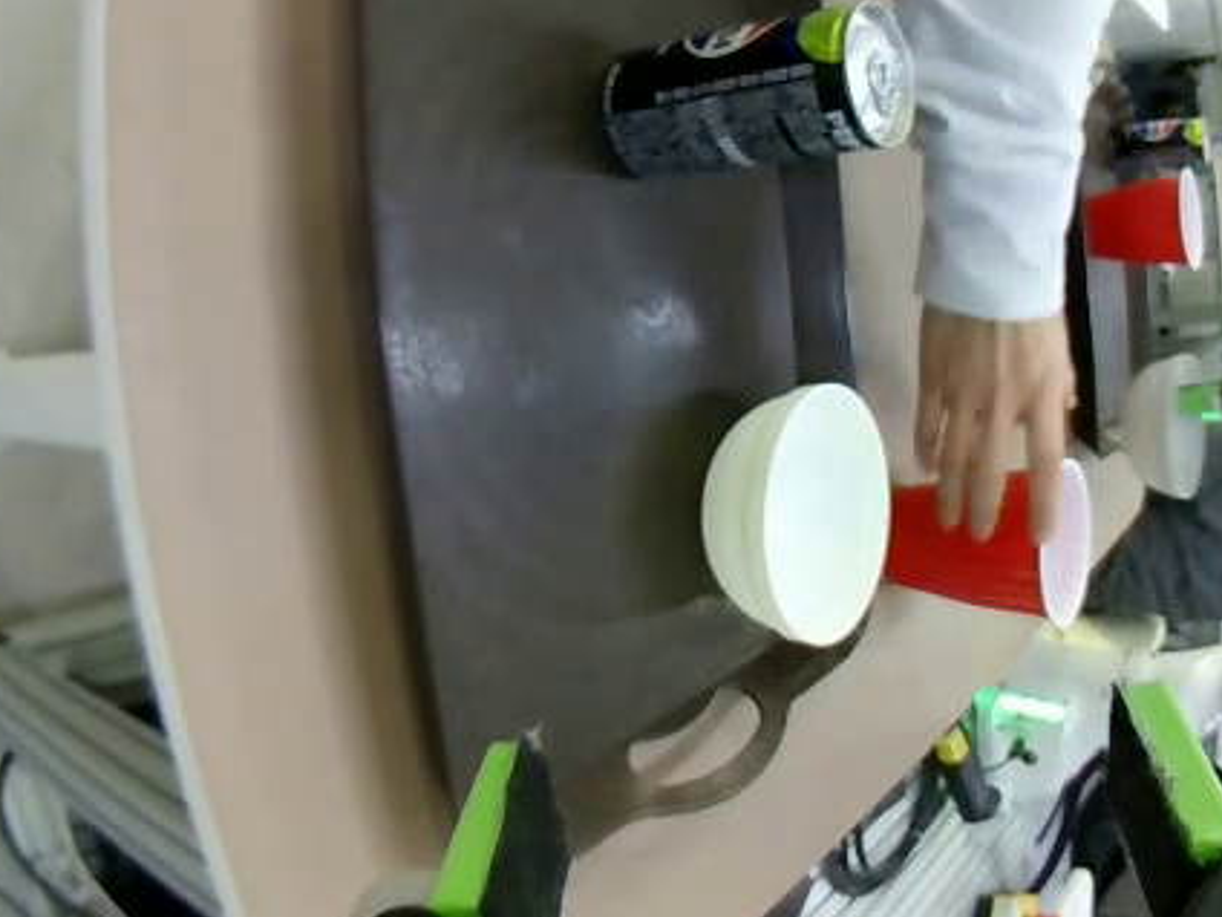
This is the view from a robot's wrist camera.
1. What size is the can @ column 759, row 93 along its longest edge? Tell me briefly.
4.7 inches.
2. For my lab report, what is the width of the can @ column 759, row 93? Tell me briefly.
Approximately 2.1 inches.
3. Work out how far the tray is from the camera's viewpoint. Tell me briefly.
The tray sits about 16.2 inches away.
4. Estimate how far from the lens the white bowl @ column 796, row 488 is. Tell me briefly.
Maybe 16.5 inches.
